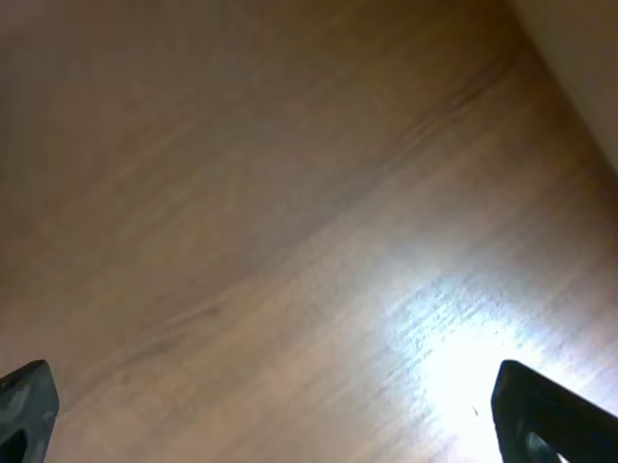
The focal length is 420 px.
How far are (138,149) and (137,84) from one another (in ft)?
0.17

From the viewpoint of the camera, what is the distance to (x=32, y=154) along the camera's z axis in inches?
12.32

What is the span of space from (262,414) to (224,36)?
1.062 feet

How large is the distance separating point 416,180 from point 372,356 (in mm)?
163

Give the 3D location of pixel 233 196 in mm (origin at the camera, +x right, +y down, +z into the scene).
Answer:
(-64, -30, 348)

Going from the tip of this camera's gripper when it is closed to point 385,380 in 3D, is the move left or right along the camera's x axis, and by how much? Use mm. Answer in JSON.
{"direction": "right", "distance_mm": 76}

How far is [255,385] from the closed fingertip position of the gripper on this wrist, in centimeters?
28.5

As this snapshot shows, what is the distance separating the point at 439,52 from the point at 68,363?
41.5 cm

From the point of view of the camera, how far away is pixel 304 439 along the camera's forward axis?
1.214 ft

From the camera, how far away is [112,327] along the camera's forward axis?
0.33m

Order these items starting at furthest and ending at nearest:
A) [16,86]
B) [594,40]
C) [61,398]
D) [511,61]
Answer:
[511,61], [594,40], [16,86], [61,398]

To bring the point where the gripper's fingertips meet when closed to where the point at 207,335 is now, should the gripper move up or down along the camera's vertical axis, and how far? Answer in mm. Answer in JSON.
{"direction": "down", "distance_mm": 53}

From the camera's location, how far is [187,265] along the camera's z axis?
1.123 feet

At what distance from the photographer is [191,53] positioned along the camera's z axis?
33.6 cm

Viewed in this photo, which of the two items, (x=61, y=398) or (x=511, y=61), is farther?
(x=511, y=61)

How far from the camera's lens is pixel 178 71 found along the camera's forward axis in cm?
33.4

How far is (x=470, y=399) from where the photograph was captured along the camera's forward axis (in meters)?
0.40

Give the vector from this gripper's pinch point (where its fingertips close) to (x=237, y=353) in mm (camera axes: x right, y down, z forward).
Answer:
(-55, 70, 260)

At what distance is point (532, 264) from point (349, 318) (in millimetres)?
185

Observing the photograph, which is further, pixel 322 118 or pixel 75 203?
pixel 322 118

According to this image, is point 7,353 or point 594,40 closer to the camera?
point 7,353

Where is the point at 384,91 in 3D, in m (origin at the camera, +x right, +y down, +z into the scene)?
(0.065, -0.123, 0.372)

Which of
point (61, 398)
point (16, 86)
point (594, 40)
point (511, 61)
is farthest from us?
point (511, 61)

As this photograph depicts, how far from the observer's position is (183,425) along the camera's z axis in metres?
0.35

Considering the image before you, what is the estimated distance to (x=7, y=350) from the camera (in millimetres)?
315

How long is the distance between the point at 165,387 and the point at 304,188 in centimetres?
20.6

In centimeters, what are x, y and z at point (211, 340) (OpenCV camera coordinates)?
(-8.3, 9.2, 34.9)
